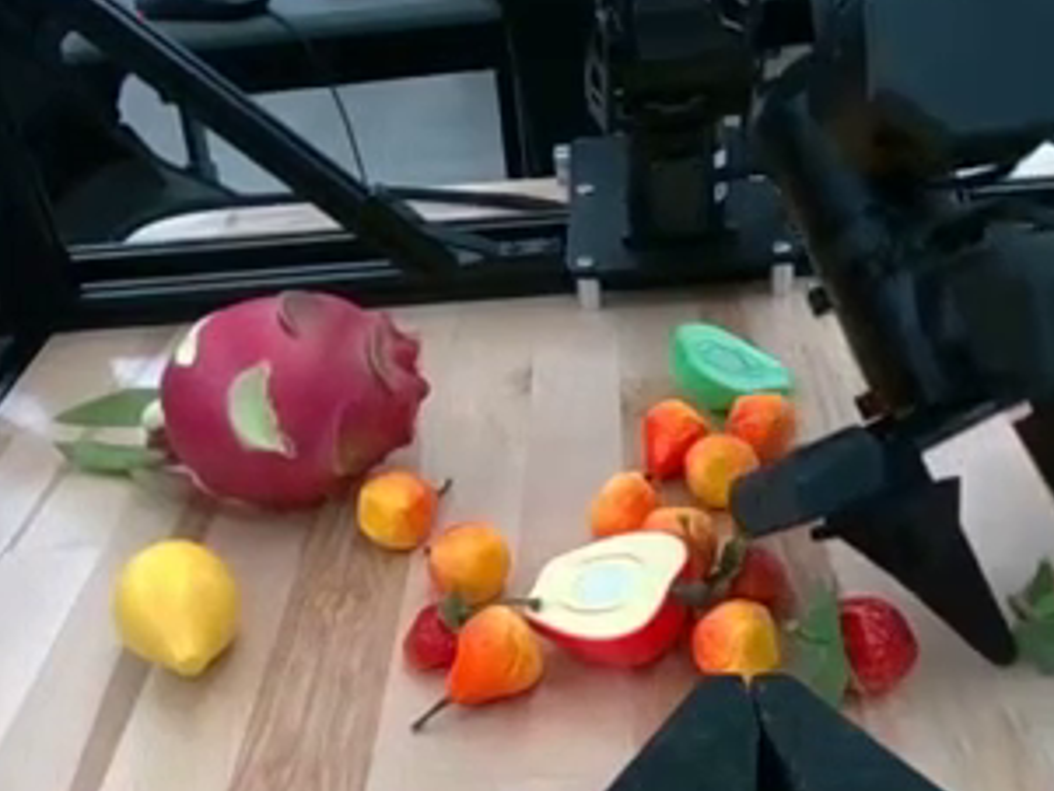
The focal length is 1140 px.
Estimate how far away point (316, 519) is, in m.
0.487
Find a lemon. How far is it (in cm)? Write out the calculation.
Location: (176, 586)
Endpoints: (132, 560), (221, 649)
Span in the image = √((221 - 132)² + (649 - 560)²) = 126 px
Real span ≈ 4.5 cm
Depth = focal length · real span / span in the image = 1140 · 4.5 / 126 = 40.7 cm
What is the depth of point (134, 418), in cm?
53.2
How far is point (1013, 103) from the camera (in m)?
0.302
